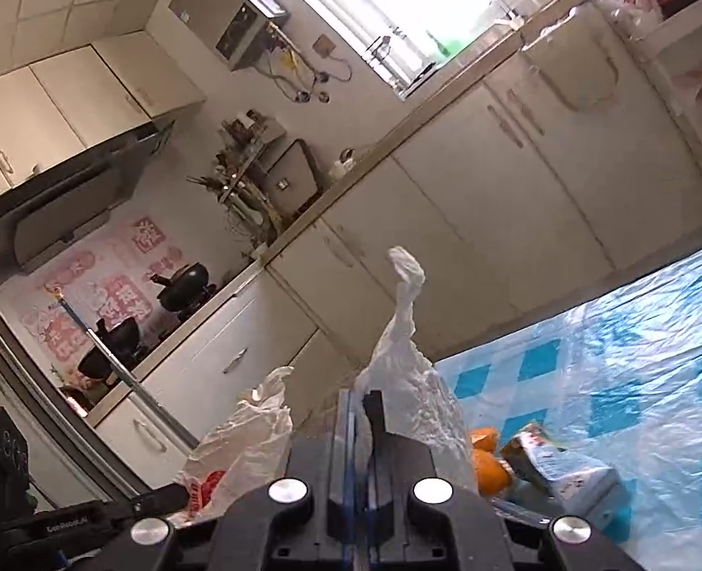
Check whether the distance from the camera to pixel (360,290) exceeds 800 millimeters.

yes

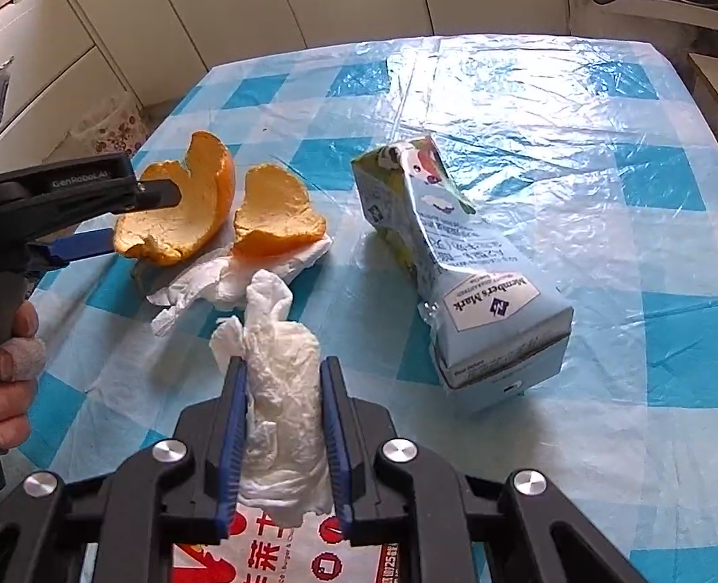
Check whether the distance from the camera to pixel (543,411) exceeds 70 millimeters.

yes

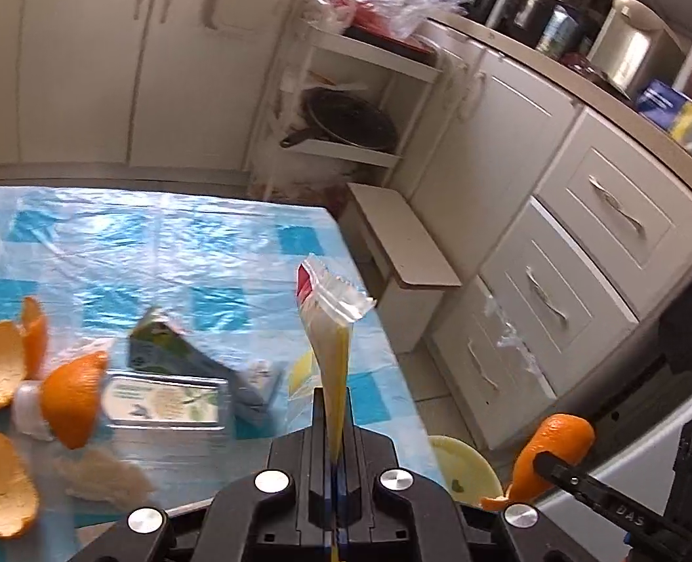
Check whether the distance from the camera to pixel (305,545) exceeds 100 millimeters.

no

